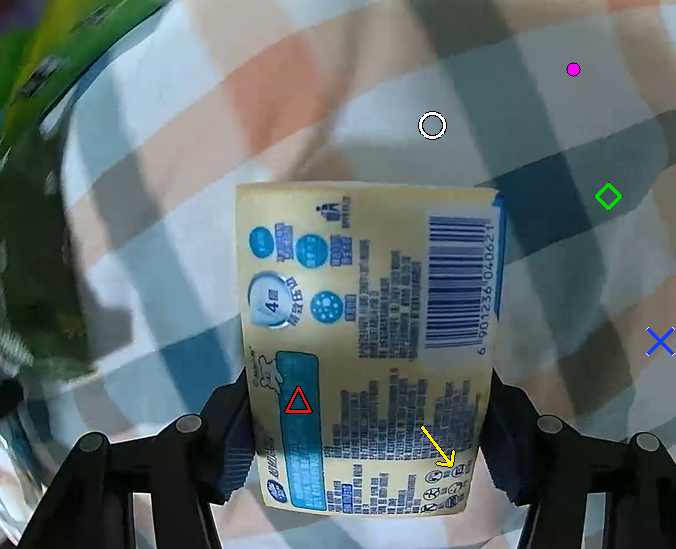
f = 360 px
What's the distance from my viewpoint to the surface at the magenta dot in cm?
8.2

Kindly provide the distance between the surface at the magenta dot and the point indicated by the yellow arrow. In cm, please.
12.5

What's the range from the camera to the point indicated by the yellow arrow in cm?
8.2

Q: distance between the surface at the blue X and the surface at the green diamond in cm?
6.8

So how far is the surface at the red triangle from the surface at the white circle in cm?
8.4

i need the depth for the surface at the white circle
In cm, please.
9.6

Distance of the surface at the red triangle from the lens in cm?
8.4

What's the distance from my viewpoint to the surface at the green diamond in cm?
9.1

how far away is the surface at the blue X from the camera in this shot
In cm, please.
9.9

